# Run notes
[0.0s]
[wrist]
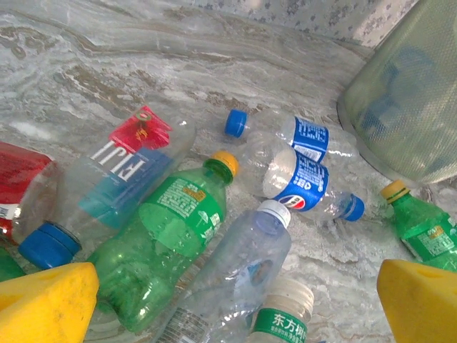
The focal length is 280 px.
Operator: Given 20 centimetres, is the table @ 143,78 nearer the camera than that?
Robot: no
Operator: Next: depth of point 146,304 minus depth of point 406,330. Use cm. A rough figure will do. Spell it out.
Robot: nine centimetres
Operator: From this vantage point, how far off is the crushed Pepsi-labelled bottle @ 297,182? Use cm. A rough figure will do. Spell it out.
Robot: twenty-seven centimetres
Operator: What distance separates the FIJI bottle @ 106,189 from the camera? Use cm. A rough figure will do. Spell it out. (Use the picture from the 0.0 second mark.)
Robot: nineteen centimetres
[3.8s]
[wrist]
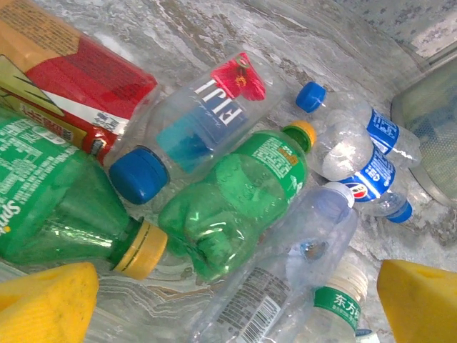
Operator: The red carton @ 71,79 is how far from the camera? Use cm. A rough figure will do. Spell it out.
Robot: fourteen centimetres
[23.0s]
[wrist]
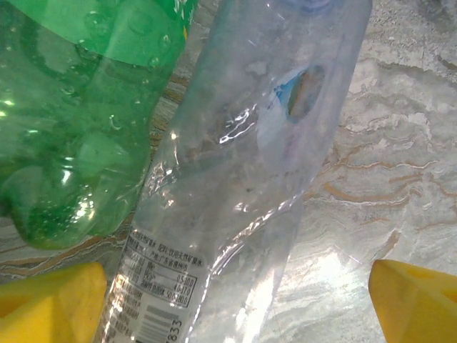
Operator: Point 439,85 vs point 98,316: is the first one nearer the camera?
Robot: no
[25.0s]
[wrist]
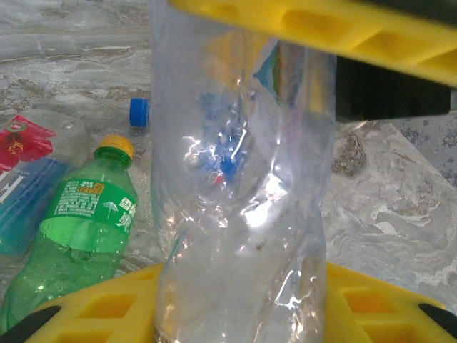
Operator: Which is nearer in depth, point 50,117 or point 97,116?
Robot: point 50,117
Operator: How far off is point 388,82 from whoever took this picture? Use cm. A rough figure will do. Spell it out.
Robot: twelve centimetres
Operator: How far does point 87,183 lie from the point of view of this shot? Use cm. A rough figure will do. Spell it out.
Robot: twenty centimetres
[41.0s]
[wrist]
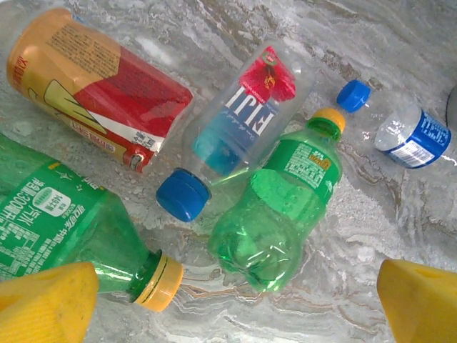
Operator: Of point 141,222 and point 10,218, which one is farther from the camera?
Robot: point 141,222
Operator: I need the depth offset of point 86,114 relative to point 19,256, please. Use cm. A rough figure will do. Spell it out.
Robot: three centimetres
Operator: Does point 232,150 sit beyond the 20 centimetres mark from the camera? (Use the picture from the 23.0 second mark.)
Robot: no
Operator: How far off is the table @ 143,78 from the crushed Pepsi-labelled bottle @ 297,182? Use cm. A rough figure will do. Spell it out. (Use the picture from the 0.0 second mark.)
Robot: twenty-two centimetres
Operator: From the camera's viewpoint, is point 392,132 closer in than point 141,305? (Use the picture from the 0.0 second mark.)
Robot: no
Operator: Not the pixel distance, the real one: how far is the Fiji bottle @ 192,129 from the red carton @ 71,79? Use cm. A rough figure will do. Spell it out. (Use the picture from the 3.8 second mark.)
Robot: seven centimetres
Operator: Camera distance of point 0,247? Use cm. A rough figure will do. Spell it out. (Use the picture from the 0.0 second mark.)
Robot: seventeen centimetres
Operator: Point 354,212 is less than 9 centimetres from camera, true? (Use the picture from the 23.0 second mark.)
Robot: no
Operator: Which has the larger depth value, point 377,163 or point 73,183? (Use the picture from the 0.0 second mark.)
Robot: point 377,163
